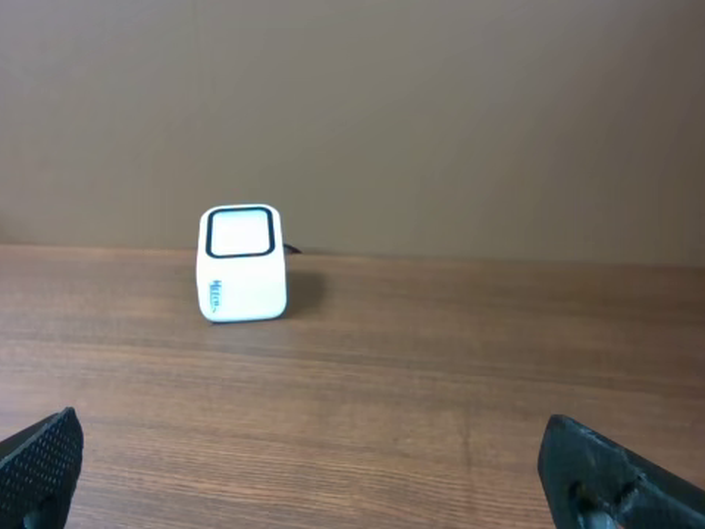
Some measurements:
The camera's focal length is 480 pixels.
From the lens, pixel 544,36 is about 51.9 centimeters away.
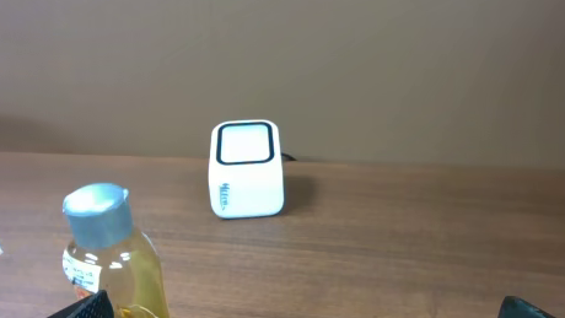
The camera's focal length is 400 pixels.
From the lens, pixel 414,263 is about 39.8 centimeters away.
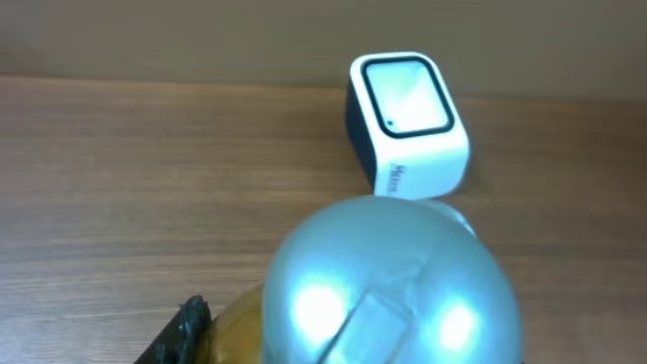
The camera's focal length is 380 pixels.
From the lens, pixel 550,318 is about 28.0 centimeters away.
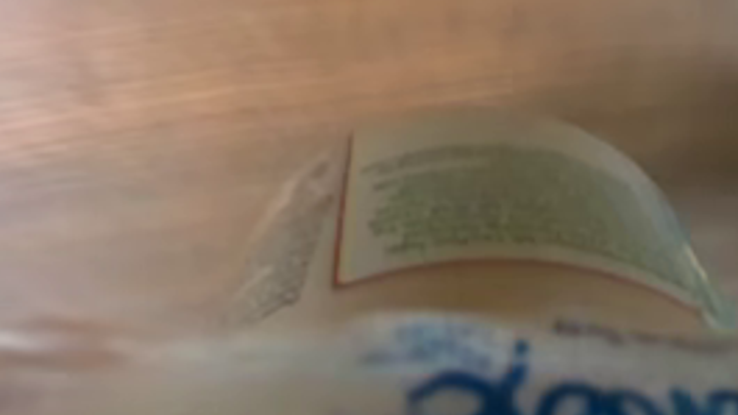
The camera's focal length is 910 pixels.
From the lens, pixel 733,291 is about 32.3 centimeters away.
